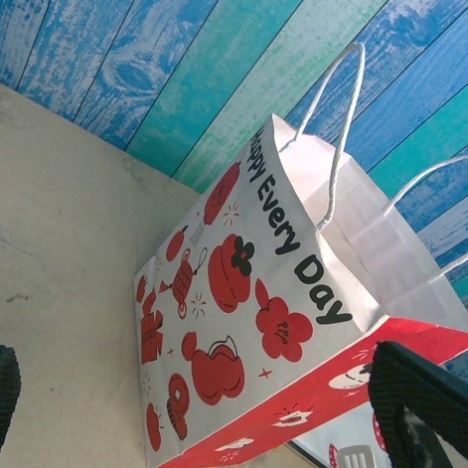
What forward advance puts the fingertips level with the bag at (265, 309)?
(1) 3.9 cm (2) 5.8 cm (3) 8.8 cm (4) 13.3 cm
4
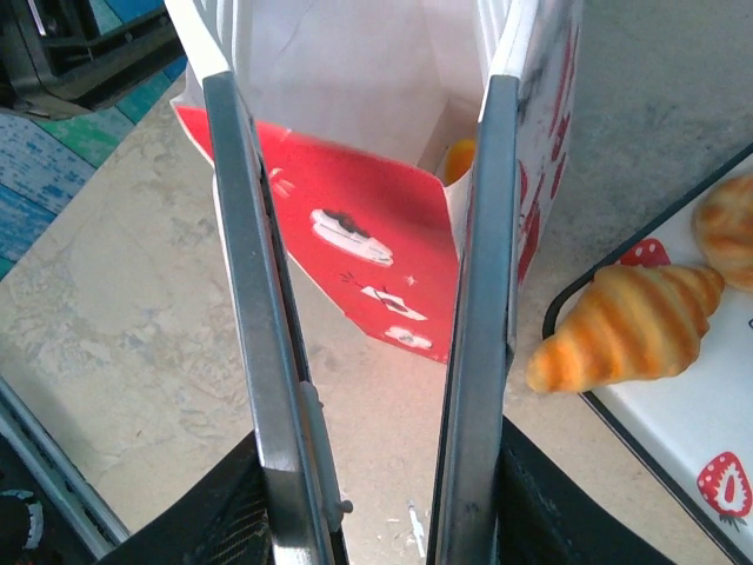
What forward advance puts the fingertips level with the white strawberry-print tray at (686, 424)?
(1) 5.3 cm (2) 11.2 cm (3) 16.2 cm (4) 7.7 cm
3
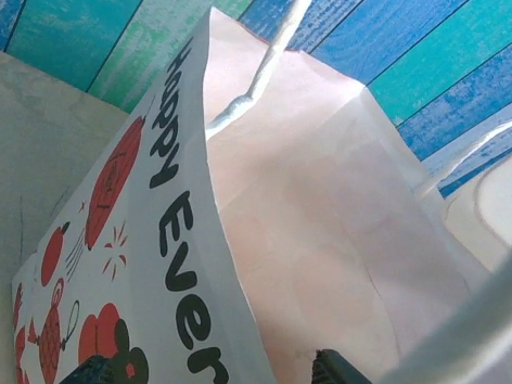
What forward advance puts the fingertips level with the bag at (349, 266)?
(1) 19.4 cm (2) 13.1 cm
2
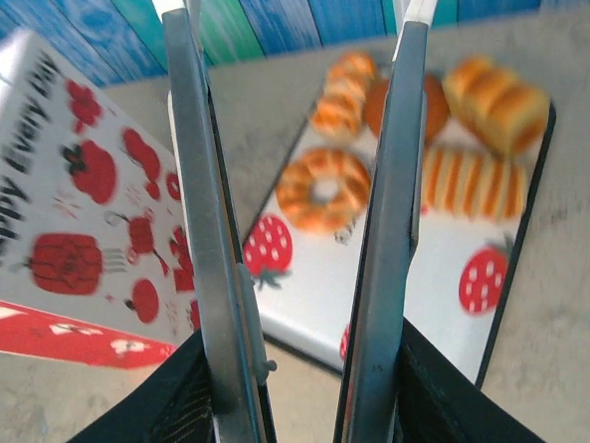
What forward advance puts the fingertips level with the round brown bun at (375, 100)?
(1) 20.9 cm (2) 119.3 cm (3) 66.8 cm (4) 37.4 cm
4
